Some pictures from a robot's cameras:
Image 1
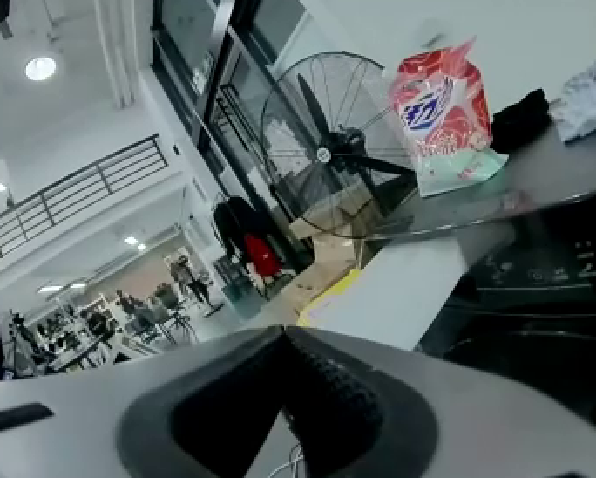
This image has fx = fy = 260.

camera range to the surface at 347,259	1.62m.
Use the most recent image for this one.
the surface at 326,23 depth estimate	0.99m.
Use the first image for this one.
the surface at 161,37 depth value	3.14m.
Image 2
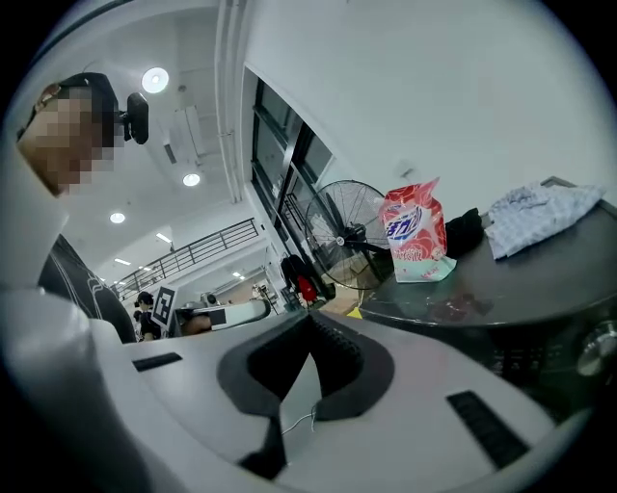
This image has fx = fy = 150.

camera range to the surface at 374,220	0.86m.
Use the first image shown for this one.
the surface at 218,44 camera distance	2.05m.
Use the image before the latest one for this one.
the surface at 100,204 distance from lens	4.23m.
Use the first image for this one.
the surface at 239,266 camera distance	3.57m.
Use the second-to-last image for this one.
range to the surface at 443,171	0.40m.
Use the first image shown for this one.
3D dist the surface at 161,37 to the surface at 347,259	4.39m.
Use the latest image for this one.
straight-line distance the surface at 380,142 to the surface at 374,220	0.52m.
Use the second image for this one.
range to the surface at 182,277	4.10m.
